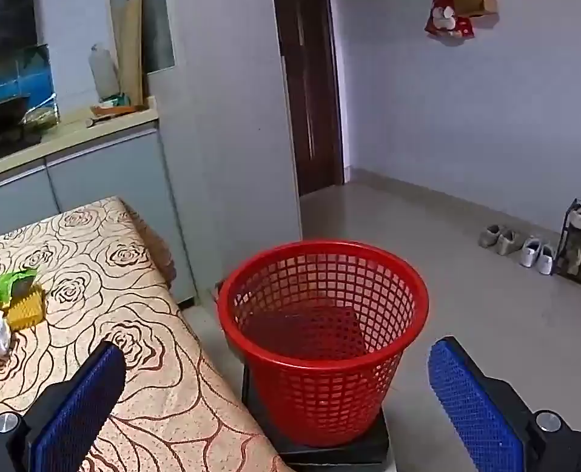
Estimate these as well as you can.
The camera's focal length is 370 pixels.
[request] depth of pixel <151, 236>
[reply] ~77.9cm
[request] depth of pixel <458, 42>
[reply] ~155.1cm
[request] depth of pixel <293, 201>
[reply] ~120.9cm
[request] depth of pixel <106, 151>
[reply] ~104.2cm
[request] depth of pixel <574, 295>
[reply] ~120.5cm
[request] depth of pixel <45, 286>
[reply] ~40.0cm
